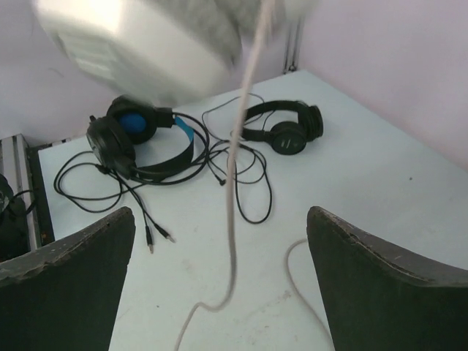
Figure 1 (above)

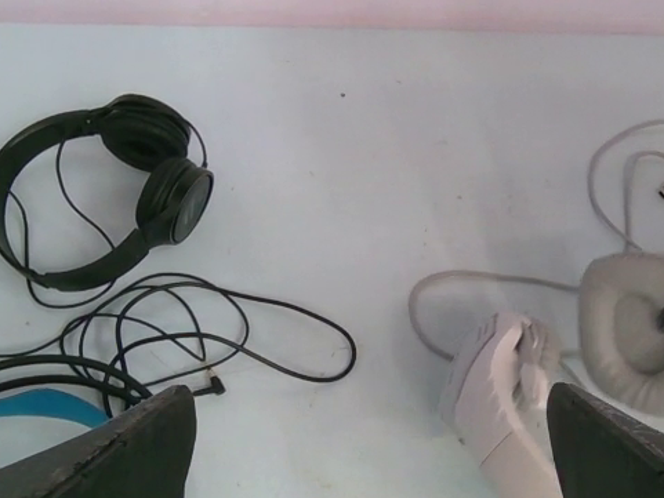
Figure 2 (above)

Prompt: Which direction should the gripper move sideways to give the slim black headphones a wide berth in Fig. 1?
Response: Right.

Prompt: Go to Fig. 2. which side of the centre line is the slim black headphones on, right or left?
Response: Left.

